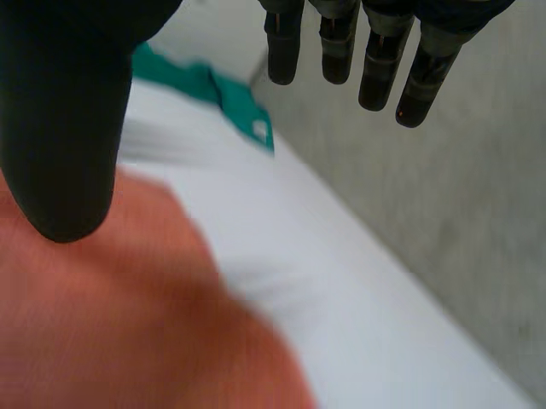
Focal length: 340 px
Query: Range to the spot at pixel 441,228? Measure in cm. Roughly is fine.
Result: 60 centimeters
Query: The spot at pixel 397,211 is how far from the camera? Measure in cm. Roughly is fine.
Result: 65 centimeters
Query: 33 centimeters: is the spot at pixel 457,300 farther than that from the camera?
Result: yes
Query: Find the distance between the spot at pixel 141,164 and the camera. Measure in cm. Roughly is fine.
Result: 40 centimeters
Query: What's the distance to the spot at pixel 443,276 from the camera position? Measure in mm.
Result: 593 millimeters
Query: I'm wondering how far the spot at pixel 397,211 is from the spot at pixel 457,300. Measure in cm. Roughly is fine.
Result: 18 centimeters
